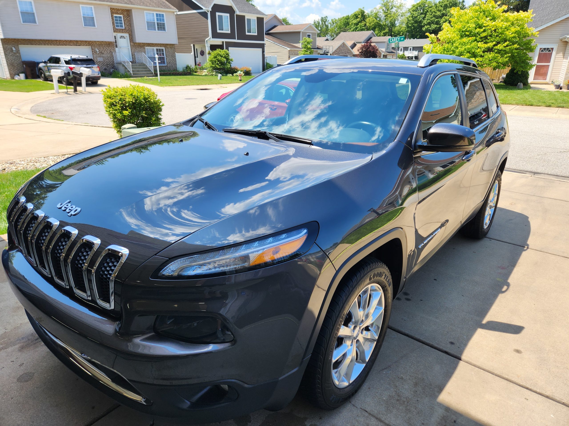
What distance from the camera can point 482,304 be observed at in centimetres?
336

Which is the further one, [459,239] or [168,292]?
[459,239]

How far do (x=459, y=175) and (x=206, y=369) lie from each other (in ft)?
7.97

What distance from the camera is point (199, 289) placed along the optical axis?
152 centimetres

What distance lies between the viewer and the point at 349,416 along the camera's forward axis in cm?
222

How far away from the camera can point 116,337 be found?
1578mm

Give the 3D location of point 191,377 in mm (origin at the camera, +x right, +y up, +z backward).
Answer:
(-355, -631, -1542)

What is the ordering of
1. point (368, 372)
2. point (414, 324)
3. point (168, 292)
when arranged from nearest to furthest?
point (168, 292) → point (368, 372) → point (414, 324)

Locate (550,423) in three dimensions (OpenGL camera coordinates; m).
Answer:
(1.47, -1.16, -2.22)

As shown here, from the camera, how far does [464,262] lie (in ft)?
13.4

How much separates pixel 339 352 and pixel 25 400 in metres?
1.75

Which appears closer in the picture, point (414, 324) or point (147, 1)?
point (414, 324)

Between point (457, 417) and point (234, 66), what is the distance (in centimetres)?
4333

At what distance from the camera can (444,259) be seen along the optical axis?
415 cm

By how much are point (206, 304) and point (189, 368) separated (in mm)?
254

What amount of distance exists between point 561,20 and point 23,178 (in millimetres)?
33378

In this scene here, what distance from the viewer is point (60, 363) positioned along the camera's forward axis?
2.54m

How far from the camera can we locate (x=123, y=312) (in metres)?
1.58

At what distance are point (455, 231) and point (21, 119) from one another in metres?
13.1

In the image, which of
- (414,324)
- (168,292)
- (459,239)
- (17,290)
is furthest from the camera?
(459,239)

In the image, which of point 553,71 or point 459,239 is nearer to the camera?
point 459,239

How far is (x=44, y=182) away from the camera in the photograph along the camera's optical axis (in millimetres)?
2311

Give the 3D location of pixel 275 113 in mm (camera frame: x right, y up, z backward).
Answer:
(-66, 743, -3018)
